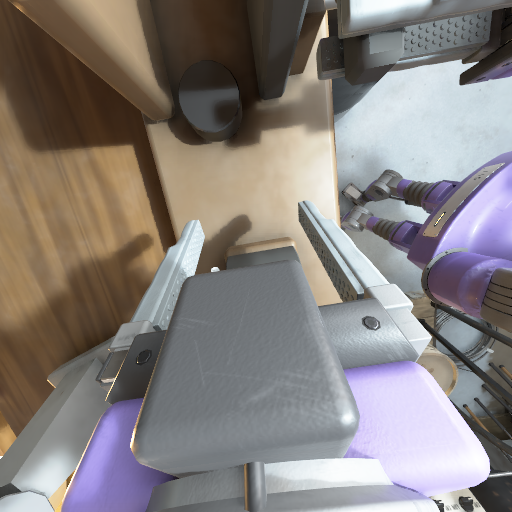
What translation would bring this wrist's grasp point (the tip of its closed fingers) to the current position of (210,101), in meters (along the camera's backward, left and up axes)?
(-0.011, 0.035, 0.108)

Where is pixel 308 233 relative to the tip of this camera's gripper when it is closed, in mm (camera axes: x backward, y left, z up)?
(24, -43, -14)

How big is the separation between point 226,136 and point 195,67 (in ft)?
0.183

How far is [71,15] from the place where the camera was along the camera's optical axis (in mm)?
93

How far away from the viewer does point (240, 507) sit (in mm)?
27

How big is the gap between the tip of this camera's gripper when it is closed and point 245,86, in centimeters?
14.5

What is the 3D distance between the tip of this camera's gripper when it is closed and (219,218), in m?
0.077

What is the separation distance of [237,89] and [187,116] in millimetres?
50

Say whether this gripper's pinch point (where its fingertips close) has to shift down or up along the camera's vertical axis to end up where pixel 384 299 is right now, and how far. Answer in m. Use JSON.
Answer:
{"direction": "down", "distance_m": 0.046}

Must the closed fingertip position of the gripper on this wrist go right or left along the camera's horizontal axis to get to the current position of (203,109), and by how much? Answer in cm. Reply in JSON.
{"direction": "left", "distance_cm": 4.2}

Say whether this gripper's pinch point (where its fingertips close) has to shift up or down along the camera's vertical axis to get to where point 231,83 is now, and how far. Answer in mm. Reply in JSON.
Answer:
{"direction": "up", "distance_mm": 121}

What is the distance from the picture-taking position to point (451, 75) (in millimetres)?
1164

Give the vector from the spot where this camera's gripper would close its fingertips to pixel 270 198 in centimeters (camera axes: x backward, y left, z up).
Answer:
(-6.1, -2.2, 3.5)

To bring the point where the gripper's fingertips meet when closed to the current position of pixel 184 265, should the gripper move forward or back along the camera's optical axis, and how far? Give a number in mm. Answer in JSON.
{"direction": "back", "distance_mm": 48}

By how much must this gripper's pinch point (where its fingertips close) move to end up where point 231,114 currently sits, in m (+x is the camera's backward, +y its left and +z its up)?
(-0.014, 0.017, 0.098)

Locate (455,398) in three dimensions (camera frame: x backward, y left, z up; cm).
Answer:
(-175.0, -175.6, -125.5)

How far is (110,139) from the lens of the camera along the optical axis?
26.0 cm

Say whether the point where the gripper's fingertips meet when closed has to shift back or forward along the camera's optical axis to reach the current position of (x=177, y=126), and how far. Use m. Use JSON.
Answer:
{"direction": "forward", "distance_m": 0.043}

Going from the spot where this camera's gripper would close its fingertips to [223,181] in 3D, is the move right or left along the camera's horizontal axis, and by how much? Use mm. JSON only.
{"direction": "left", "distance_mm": 31}

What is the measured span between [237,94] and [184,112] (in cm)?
5.0
